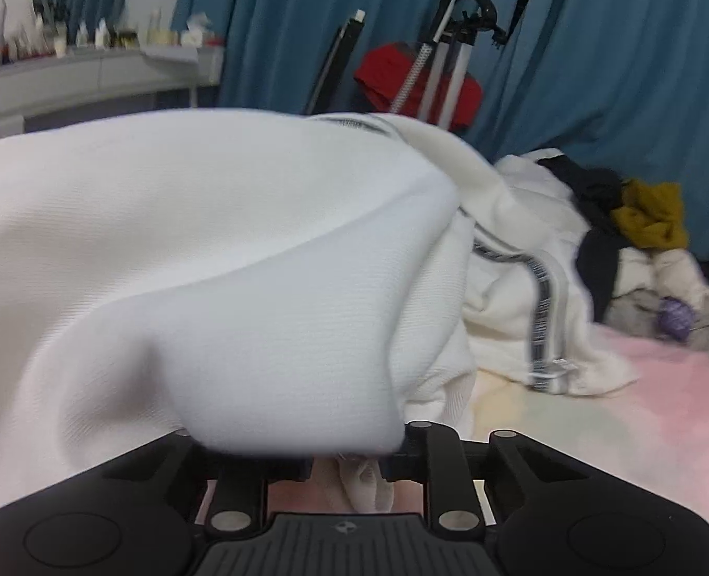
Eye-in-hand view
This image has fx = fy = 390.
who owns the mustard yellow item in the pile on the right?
can't tell from the photo
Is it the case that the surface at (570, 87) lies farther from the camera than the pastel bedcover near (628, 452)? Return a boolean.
True
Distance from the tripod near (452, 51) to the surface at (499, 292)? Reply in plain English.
Estimated: 38.2 in.
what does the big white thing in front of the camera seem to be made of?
soft ribbed fabric
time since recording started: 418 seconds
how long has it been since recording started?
418 seconds
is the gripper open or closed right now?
looks partly open
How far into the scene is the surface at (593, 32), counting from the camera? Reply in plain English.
I'd estimate 35.8 in.
